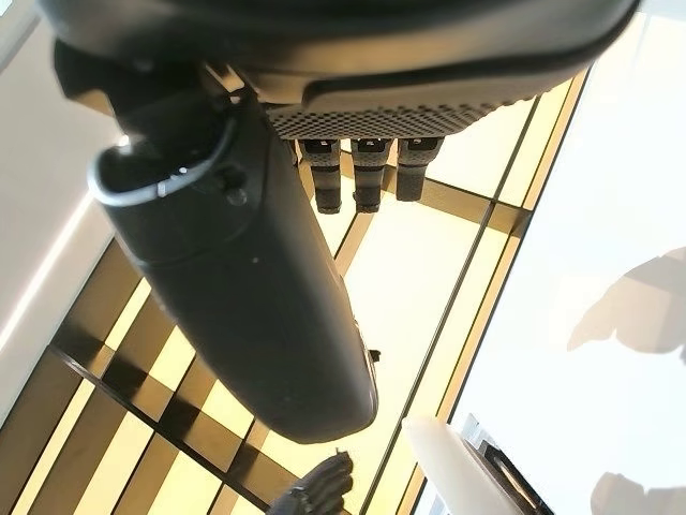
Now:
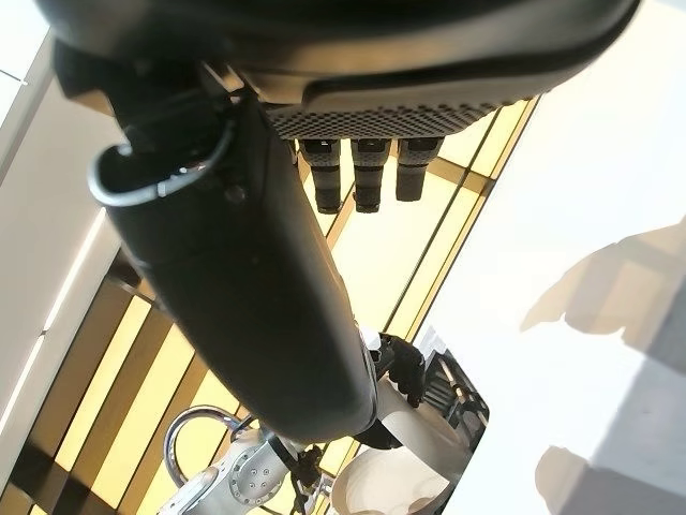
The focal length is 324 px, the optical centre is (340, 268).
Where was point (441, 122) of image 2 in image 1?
on the gripper
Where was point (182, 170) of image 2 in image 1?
on the gripper
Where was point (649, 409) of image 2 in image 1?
out of view
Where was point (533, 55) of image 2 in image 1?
on the gripper
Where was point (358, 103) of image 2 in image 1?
on the gripper
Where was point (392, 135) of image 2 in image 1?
on the gripper
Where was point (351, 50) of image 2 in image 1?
on the gripper
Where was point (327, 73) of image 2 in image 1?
on the gripper
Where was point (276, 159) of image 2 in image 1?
on the gripper
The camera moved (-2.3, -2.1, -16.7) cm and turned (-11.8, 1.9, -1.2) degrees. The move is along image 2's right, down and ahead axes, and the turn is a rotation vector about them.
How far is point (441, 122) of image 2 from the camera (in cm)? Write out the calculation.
Match in image 1: it moves with the camera, so can't triangulate
Depth by eye: about 7.3 cm
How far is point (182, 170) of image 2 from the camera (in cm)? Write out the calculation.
Match in image 1: it moves with the camera, so can't triangulate
Depth by eye: about 4.6 cm
